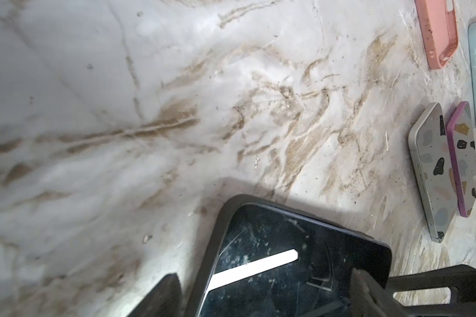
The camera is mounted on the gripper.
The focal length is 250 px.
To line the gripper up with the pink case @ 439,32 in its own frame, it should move 197 mm right and 72 mm up.
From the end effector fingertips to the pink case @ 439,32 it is 317 mm.
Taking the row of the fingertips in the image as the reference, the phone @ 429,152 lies above it.
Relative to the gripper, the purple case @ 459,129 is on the right.
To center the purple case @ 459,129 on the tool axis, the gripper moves 245 mm right and 33 mm down.
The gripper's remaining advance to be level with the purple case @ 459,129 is 223 mm.
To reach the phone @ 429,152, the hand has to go right.
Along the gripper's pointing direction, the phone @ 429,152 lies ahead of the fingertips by 166 mm.
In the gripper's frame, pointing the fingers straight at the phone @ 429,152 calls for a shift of 174 mm right and 33 mm down.
